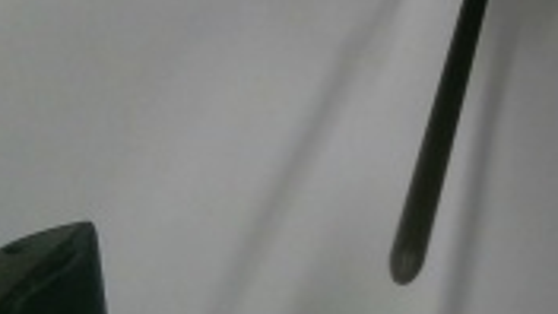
From the camera, how far is point 293,33?
a: 0.156m
b: 0.222m
Answer:
b
Say the depth of point 201,172.
a: 1.230m
b: 0.196m
c: 0.667m
d: 0.362m
Answer:
b
Give me the direct distance from point 207,283 to point 391,39.
a: 0.098m
b: 0.202m
c: 0.417m
Answer:
a
Compute the depth of point 337,157 in camera coordinates.
a: 0.198m
b: 0.028m
c: 0.054m
d: 0.104m
Answer:
a
Farther one, point 201,258 or point 391,39?
a: point 391,39
b: point 201,258
Answer:
a
Could you check if point 394,99 is closer to the camera than 0.43m?
a: No
b: Yes
Answer:
b
